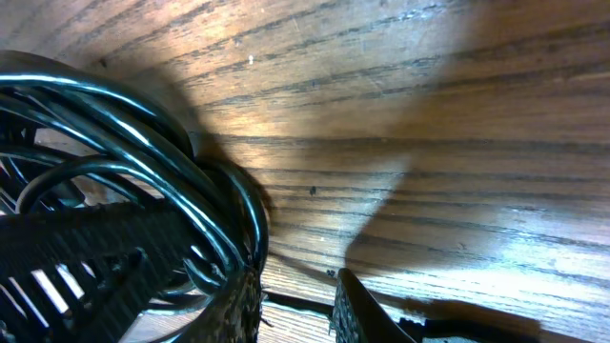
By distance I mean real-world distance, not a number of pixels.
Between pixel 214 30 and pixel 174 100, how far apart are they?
0.028 metres

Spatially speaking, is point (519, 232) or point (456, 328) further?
point (456, 328)

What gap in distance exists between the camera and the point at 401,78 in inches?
2.44

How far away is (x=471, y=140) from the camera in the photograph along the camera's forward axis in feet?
0.205

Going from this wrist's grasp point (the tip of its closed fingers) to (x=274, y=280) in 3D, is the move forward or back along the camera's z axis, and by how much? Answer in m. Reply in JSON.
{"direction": "forward", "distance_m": 0.026}

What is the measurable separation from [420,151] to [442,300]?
4.9 centimetres

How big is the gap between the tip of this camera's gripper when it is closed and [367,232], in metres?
0.026

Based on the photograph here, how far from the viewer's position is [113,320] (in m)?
0.081

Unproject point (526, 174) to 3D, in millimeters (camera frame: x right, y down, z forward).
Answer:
(45, 1, 61)

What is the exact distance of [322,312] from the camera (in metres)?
0.118

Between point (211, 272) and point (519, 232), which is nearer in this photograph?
point (519, 232)

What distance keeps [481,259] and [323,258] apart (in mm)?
46

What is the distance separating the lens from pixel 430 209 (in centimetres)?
7.5

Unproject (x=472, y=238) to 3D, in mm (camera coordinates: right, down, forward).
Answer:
(41, 17, 74)

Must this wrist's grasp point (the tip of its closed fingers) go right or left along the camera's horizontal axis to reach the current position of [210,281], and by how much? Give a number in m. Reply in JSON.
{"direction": "left", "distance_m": 0.030}

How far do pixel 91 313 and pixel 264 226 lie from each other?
0.164ft

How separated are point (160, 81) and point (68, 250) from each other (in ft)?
0.167

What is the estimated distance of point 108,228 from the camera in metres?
0.081

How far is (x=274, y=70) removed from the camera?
73 millimetres

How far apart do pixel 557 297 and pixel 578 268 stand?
1.1cm

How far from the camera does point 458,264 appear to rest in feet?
0.260

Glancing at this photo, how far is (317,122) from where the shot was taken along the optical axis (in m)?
0.075

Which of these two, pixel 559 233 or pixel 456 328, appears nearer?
pixel 559 233

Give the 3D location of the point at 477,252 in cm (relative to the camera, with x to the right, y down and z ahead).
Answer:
(4.3, 2.0, 7.5)

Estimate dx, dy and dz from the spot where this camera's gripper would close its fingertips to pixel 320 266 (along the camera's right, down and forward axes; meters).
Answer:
(0.006, -0.002, 0.009)
